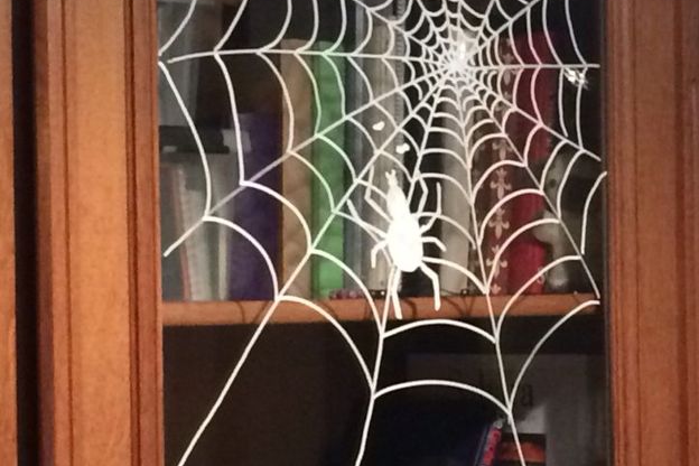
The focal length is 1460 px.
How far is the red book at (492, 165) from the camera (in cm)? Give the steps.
Edges: (499, 44), (494, 295)
True span ≈ 20.5 cm
Span in the image = √((499 - 494)² + (295 - 44)²) = 251 px
Depth = focal length · true span / span in the image = 1460 · 20.5 / 251 = 119.2 cm
